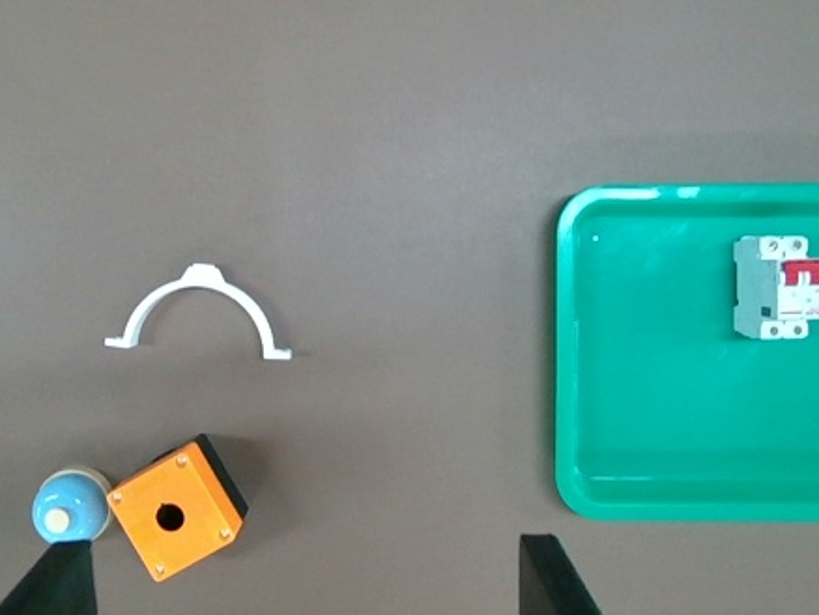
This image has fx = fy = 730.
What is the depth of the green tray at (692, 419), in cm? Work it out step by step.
True size ≈ 26.3 cm
Edges: (751, 185), (751, 518)
Size in the image = 518 - 185 = 333 px
Depth = focal length × true size / size in the image = 730 × 26.3 / 333 = 57.7 cm
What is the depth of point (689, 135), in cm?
58.0
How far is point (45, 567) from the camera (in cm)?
13.4
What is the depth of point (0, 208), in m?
0.605
